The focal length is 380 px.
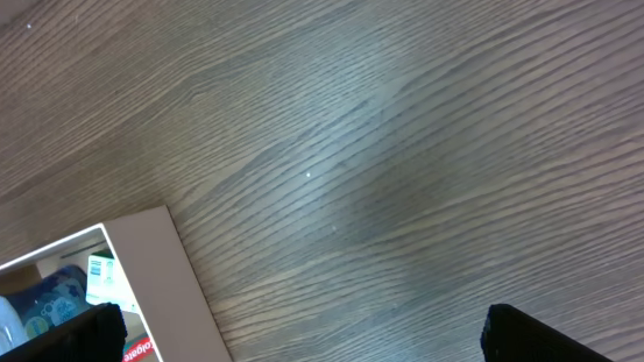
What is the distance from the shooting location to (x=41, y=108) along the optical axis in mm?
400

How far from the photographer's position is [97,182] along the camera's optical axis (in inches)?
15.71

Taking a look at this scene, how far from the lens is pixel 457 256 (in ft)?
1.188

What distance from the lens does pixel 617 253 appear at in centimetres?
34.7

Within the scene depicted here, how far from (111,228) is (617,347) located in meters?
0.455

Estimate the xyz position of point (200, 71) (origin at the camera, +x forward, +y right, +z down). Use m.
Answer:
(0.376, -0.122, -0.111)

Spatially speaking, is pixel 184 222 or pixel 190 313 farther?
pixel 184 222

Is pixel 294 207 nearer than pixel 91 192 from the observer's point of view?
Yes

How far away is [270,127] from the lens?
372mm

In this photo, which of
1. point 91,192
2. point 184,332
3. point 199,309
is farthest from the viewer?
point 91,192

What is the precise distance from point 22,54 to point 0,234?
21.1 centimetres

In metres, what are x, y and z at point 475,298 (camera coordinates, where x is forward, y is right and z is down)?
(0.364, 0.145, 0.111)

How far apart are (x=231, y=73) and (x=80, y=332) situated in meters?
0.331

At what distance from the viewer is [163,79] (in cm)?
38.1

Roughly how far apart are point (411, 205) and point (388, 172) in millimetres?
38

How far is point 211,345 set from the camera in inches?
14.58

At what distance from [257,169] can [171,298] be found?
146mm

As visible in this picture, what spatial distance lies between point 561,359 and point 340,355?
346 mm

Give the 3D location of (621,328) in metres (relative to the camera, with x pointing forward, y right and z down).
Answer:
(0.352, 0.268, 0.133)

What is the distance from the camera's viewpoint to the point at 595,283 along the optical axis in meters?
0.351

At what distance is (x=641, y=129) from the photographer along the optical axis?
1.103 feet

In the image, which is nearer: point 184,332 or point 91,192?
point 184,332

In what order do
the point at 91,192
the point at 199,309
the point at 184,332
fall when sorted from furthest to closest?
the point at 91,192, the point at 199,309, the point at 184,332
